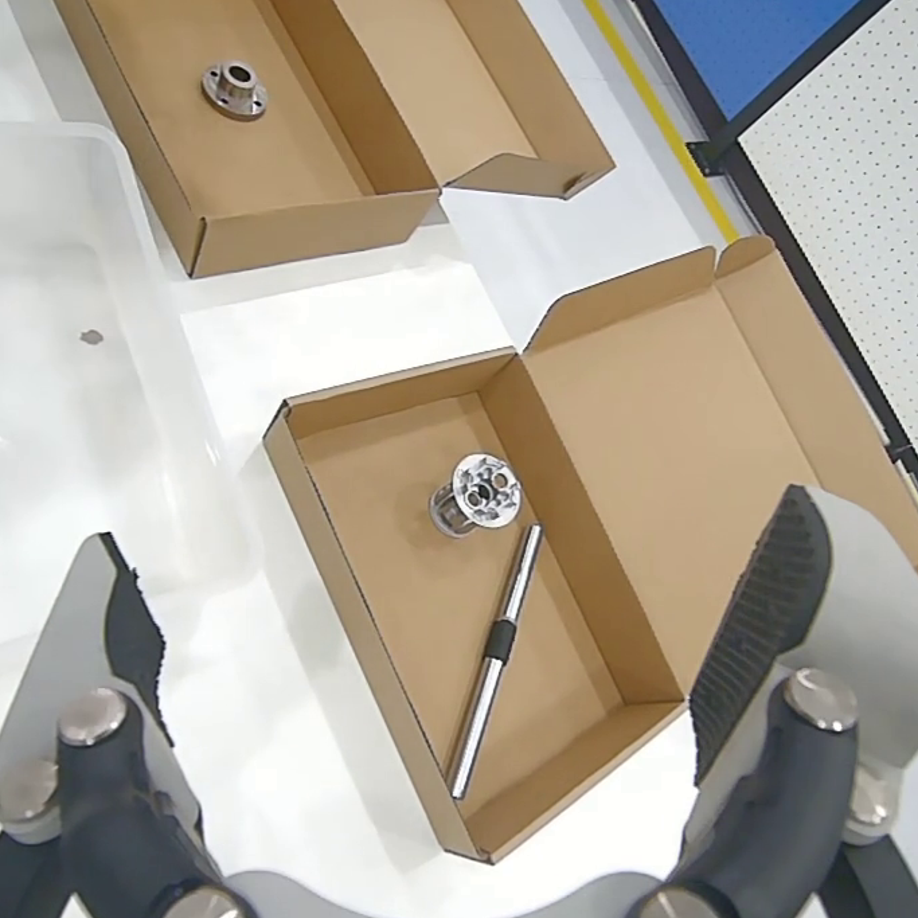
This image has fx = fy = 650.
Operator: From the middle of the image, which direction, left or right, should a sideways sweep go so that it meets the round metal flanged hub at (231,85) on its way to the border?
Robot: left
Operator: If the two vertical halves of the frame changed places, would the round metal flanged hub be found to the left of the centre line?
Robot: no
